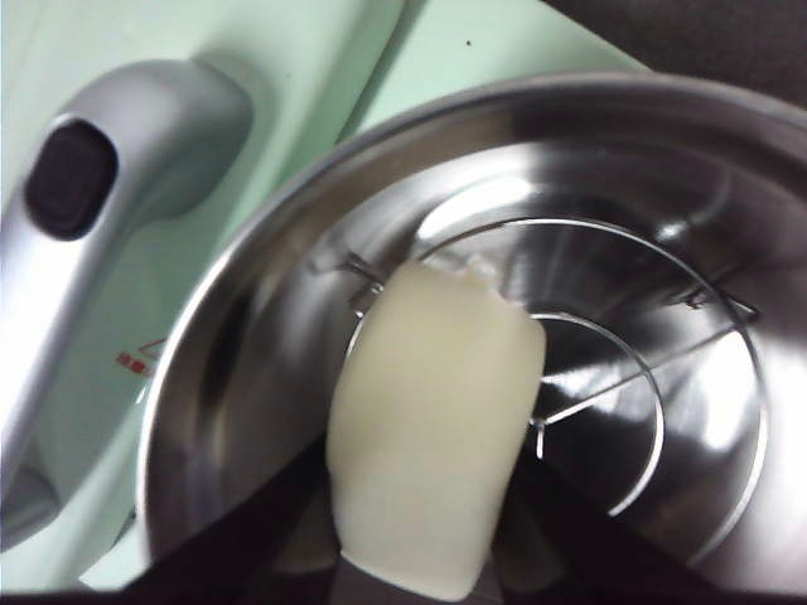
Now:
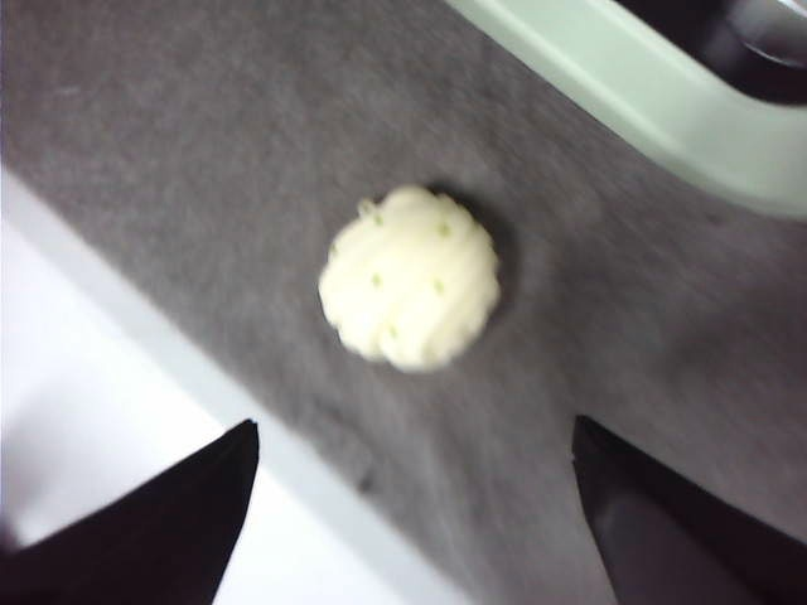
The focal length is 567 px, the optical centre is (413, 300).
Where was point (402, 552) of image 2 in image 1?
out of view
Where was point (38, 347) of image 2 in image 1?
out of view
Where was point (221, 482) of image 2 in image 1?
on the gripper
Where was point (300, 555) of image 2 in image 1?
out of view
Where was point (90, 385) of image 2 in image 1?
out of view
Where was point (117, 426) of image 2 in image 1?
out of view
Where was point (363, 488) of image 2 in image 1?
out of view
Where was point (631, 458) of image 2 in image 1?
on the gripper
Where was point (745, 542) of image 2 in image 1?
on the gripper
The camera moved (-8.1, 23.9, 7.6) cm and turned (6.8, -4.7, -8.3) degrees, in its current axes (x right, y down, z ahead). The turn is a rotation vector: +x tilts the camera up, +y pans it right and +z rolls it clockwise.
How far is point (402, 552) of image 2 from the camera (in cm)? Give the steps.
In image 1: out of view, so can't triangulate
Depth ≈ 20.3 cm
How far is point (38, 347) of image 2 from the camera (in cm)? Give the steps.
In image 1: out of view, so can't triangulate
Depth ≈ 23.2 cm
